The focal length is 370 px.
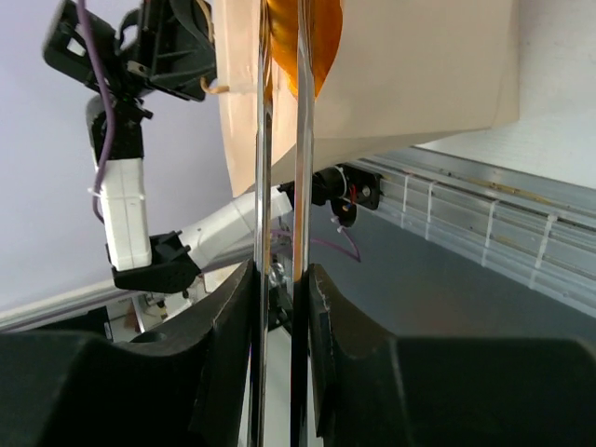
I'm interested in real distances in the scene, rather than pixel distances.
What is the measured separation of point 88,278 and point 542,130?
90.7 cm

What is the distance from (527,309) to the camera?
17.99 inches

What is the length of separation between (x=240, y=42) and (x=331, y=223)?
0.580 metres

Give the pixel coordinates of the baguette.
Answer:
[317, 43]

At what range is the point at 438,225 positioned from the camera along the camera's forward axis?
551 mm

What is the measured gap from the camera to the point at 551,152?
386mm

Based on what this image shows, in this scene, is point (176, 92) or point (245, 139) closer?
point (245, 139)

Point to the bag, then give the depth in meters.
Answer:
(419, 74), 0.291 meters

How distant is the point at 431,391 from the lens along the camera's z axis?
0.031 metres

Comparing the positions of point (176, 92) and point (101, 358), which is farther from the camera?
point (176, 92)

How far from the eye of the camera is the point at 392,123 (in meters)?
0.296

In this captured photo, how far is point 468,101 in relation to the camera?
33.8 centimetres

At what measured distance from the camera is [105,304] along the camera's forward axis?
0.863 m

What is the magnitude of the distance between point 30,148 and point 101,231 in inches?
8.50

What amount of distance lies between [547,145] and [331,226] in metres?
0.477

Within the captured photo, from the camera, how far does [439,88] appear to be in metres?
0.310

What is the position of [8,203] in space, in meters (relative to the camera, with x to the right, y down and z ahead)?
(-0.573, -0.051, 0.714)

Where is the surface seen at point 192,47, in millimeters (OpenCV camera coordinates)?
(-99, -170, 339)

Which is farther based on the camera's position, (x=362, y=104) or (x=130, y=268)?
(x=130, y=268)
